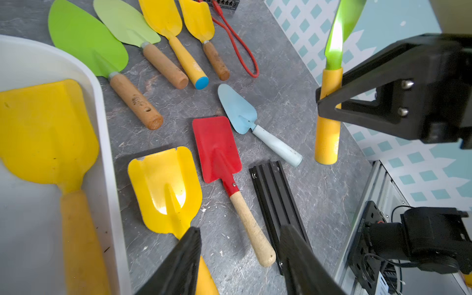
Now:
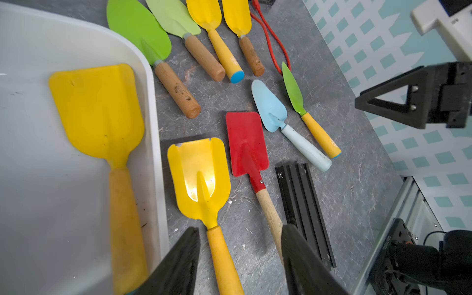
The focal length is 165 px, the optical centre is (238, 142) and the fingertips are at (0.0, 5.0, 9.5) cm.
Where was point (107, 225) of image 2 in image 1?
[62, 257]
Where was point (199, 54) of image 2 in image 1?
[159, 62]
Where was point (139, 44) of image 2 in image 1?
[91, 56]
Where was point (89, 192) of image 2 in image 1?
[37, 223]
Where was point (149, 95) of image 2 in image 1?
[98, 111]
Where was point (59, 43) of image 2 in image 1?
out of view
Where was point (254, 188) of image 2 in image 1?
[228, 192]
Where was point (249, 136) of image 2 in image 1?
[219, 141]
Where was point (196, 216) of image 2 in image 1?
[166, 230]
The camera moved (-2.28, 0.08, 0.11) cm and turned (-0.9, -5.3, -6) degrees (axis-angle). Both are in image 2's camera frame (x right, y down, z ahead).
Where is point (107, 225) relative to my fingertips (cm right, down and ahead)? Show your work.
Same point in image 1: (62, 257)
Lens distortion: small
Corrected for the turn = (62, 257) rotated by (0.9, 5.3, 6) degrees = (84, 227)
Shift in x = 84 - 107 = -23 px
Pixels from centre = 84 - 238 = -154 px
Depth = (focal length · move right - pixels from centre · move ahead) / shift = (165 · (-2.28) - (-154) · 0.11) / (-23) = (-376.2 - (-16.94)) / (-23) = -359.26 / (-23) = 15.6 cm
Right of the camera ≈ -12.4 cm
Down from the camera ≈ 7.4 cm
From the fingertips = (right, down, depth) - fingertips = (-12.4, 7.4, 15.6) - (0.0, 5.0, 9.5) = (-12.4, 2.4, 6.1) cm
Would the fingertips close on that exact spot? no
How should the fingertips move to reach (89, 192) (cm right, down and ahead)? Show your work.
Same point in image 1: (37, 223)
Lens distortion: small
Corrected for the turn = (37, 223) rotated by (0.9, 5.3, 6) degrees = (66, 194)
Shift in x = 66 - 89 = -23 px
Pixels from centre = 66 - 238 = -172 px
Depth = (focal length · move right - pixels from centre · move ahead) / shift = (165 · (-2.28) - (-172) · 0.11) / (-23) = (-376.2 - (-18.92)) / (-23) = -357.28 / (-23) = 15.5 cm
Right of the camera ≈ -14.1 cm
Down from the camera ≈ 4.4 cm
From the fingertips = (right, down, depth) - fingertips = (-14.1, 4.4, 15.5) - (0.0, 5.0, 9.5) = (-14.1, -0.6, 6.0) cm
Would the fingertips close on that exact spot? no
